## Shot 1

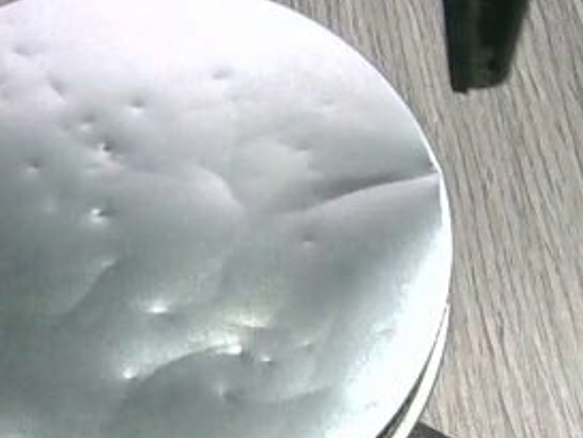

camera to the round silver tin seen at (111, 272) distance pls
Around 94 mm

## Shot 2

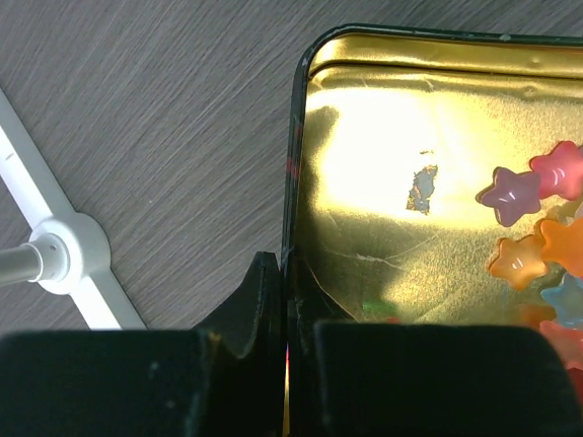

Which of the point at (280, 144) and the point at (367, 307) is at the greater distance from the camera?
The point at (280, 144)

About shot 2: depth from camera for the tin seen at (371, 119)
Around 152 mm

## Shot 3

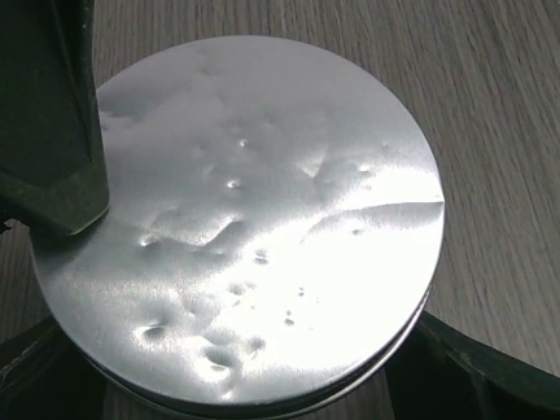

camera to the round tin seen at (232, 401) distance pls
Around 83 mm

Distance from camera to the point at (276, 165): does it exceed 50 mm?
Yes

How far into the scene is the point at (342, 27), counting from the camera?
Around 215 mm

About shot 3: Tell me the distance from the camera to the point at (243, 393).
Around 83 mm

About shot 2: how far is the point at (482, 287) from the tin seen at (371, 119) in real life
Around 79 mm

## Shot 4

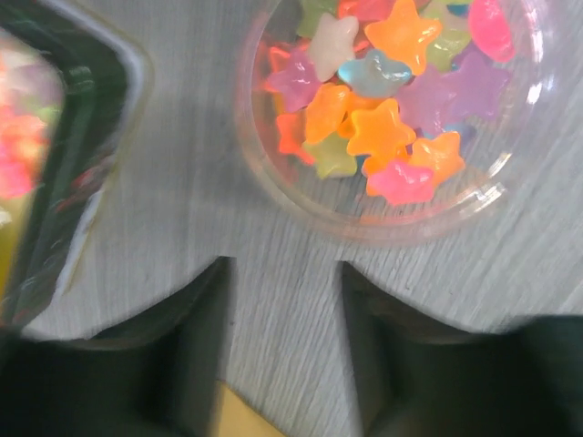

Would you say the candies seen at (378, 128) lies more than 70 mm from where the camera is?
Yes

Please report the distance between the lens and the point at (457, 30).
Around 103 mm

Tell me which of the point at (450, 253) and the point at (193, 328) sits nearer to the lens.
The point at (193, 328)

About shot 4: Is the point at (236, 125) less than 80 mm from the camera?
No

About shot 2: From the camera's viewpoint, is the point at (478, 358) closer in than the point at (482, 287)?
Yes

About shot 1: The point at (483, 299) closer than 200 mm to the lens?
Yes

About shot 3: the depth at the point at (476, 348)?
Around 101 mm

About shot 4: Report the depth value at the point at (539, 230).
Around 162 mm

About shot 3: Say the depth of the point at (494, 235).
Around 170 mm

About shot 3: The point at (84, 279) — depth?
Around 92 mm

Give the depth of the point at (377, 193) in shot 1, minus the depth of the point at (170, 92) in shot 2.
-152 mm

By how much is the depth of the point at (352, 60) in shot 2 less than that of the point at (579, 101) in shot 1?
52 mm

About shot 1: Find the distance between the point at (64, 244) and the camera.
Around 96 mm

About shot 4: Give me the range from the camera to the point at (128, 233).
Around 195 mm

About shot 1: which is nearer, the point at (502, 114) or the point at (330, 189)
The point at (330, 189)

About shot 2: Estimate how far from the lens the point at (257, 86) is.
Around 227 mm

